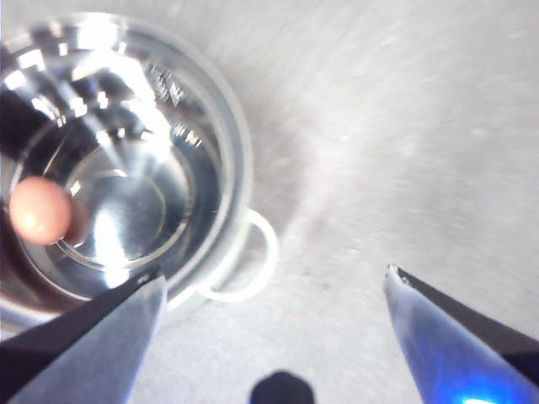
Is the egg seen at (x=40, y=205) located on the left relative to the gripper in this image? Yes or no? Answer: yes
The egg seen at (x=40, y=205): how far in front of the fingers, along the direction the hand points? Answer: Estimated 0.179 m.
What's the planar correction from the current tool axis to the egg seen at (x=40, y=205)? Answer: You'd move 0.196 m left and 0.046 m down.
